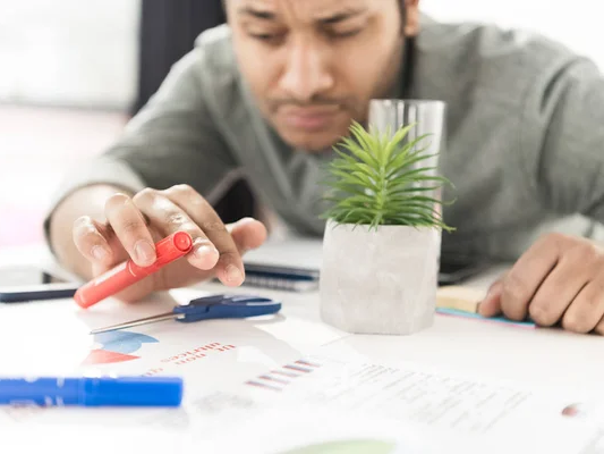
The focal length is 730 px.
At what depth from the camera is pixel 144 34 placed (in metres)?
2.20

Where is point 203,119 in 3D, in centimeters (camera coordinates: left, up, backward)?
(18, 19, -133)

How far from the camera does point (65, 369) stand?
1.68ft

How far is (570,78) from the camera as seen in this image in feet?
3.43

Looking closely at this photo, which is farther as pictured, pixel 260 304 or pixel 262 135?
pixel 262 135

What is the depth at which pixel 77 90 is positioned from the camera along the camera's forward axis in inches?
83.4

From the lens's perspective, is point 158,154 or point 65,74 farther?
point 65,74

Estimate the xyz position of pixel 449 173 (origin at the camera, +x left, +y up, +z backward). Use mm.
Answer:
(-233, 85, -1156)

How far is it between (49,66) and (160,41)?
33 cm

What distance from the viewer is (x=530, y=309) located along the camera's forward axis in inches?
26.7

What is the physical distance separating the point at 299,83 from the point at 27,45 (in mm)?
1322

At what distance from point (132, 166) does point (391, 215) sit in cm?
63

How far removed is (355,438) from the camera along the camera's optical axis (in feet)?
1.32

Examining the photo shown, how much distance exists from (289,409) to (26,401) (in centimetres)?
16

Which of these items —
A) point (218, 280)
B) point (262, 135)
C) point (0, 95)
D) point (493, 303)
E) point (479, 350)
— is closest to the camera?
point (479, 350)

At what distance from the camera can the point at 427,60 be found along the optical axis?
1.14m

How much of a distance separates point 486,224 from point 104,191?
596 mm

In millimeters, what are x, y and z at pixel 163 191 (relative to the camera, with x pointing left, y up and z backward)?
(138, 36, -734)

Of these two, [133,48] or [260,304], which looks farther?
[133,48]

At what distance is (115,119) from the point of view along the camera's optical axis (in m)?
2.26

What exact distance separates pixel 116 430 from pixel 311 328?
268mm

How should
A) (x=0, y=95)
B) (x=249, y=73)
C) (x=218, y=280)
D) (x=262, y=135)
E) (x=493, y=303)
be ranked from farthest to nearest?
(x=0, y=95) > (x=262, y=135) > (x=249, y=73) > (x=218, y=280) > (x=493, y=303)

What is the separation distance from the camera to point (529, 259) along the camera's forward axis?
0.70 metres
